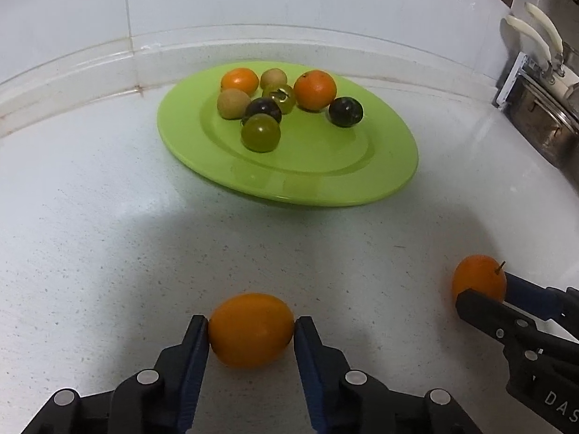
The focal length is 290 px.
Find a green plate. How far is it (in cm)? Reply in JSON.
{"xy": [320, 162], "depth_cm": 20.1}
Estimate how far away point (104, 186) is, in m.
0.182
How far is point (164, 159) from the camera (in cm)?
19.9
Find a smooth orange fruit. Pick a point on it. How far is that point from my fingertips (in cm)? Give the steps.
Where the fingertips would meet: at (250, 325), depth ≈ 13.1 cm
Smooth orange fruit: at (250, 327), depth ≈ 10.8 cm
Forward = object depth - fingertip depth = 10.8 - 13.1 = -2.3 cm
Right of the fingertips ≈ 0.0 cm
Down from the fingertips ≈ -0.6 cm
Total distance = sqrt(forward^2 + right^2 + down^2) = sqrt((-2.3)^2 + 0.0^2 + (-0.6)^2) = 2.4 cm
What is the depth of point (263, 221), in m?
0.173
